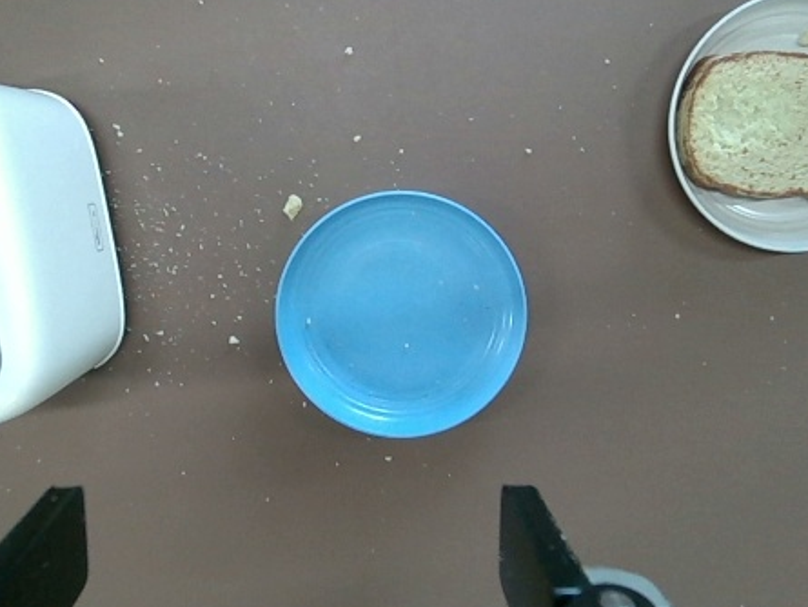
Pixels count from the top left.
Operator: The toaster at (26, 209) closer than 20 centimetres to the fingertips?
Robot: nope
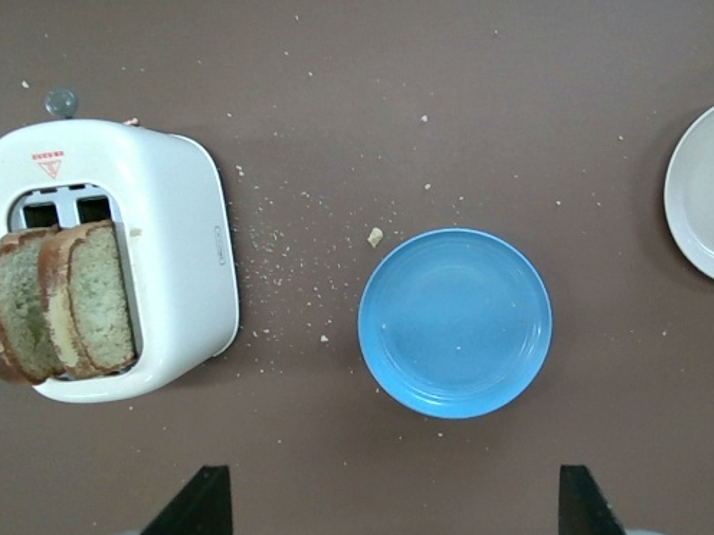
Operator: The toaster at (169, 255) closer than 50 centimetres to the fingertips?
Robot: yep
